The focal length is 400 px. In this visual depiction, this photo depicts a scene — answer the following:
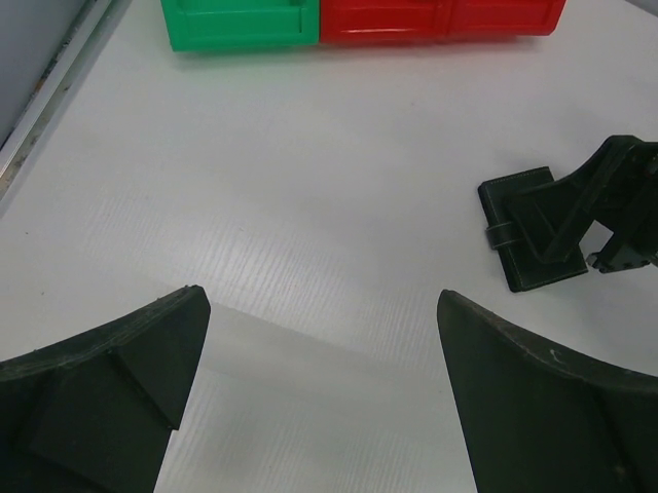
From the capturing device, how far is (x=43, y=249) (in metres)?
0.31

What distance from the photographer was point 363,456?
0.32 meters

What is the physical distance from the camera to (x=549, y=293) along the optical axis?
0.37 metres

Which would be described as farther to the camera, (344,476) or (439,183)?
(439,183)

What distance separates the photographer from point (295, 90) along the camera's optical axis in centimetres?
36.2

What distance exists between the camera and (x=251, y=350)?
0.32m

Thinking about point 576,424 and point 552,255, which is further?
point 552,255

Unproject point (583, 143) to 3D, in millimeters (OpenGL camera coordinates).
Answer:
(265, 104, -409)

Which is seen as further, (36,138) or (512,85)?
(512,85)

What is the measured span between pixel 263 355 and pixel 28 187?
8.76 inches

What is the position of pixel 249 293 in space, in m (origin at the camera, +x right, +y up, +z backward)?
(-0.062, -0.039, -0.328)

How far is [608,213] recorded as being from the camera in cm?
28.1

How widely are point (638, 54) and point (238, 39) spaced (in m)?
0.44

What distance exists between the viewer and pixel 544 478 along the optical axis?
74mm

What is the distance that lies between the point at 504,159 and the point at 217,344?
1.022 feet

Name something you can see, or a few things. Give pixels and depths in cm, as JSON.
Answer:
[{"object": "red bin", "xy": [442, 19], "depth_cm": 36.3}]

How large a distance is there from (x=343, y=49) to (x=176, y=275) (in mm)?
254

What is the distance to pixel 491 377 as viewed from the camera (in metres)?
0.10
